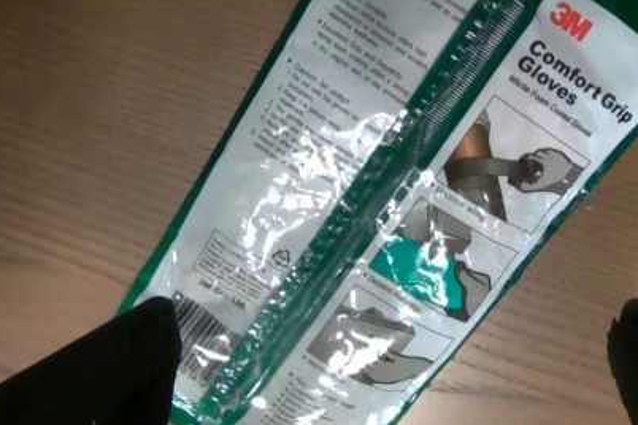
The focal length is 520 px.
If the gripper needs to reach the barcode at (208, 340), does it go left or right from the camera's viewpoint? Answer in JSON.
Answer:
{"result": "left"}
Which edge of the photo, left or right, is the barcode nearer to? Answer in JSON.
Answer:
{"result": "left"}
